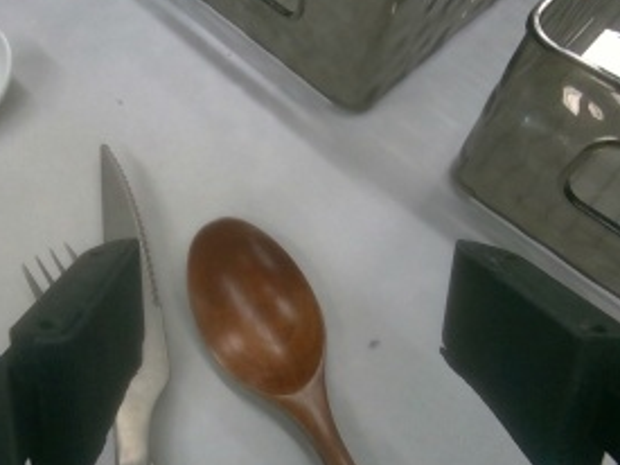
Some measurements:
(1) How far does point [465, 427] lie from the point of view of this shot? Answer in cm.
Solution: Roughly 17 cm.
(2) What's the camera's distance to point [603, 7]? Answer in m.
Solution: About 0.25 m.
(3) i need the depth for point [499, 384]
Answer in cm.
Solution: About 8 cm from the camera.
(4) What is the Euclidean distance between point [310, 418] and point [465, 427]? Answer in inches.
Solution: 2 in
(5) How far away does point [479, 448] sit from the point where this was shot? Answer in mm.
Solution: About 167 mm.
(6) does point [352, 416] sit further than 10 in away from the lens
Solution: nope
